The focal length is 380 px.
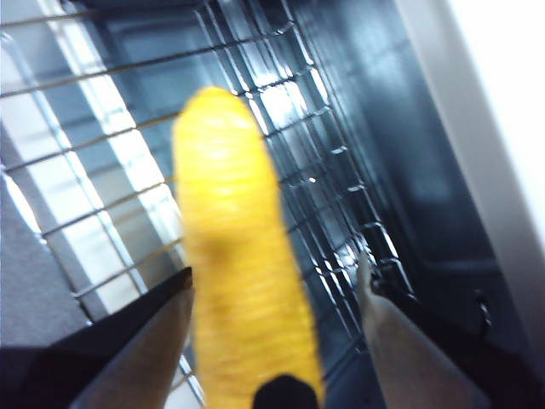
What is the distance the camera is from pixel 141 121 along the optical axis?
0.212 meters

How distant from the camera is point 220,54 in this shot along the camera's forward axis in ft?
0.803

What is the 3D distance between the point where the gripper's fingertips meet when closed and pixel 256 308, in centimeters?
2.0

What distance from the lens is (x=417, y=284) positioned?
27.9 cm

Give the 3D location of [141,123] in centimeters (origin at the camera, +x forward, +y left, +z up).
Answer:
(20.8, 7.4, 4.3)

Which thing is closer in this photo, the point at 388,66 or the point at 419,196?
the point at 388,66

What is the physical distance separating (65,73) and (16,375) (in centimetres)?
18.8

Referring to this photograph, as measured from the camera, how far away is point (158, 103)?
21.8 centimetres

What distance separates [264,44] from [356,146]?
0.092m

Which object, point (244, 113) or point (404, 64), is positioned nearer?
point (244, 113)

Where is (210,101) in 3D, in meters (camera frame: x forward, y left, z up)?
(0.150, 0.027, 0.040)

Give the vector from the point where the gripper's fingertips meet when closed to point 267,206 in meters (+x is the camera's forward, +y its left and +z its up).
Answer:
(0.019, 0.004, 0.025)

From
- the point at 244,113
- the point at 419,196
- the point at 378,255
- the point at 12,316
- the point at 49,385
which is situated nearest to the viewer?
the point at 49,385

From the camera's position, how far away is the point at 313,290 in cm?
26.2

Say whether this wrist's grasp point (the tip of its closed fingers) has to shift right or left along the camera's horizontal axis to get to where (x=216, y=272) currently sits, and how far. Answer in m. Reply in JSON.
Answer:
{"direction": "left", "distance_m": 0.024}

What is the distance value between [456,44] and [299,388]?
0.141 meters

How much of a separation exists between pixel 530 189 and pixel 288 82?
167mm

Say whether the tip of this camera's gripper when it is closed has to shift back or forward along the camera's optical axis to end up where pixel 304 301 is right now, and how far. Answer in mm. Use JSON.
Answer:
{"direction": "forward", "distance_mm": 24}

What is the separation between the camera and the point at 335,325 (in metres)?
0.268

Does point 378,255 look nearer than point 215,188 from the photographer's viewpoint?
No

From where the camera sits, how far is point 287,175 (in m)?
0.259

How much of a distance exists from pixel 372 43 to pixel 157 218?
16.6 cm

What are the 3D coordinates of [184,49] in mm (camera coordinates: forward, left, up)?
(230, 57, 92)

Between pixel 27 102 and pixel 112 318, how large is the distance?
0.509 ft

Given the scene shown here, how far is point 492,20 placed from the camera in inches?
5.18

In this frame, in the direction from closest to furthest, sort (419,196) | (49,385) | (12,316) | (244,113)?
(49,385)
(244,113)
(12,316)
(419,196)

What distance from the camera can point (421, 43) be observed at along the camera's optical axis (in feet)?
0.463
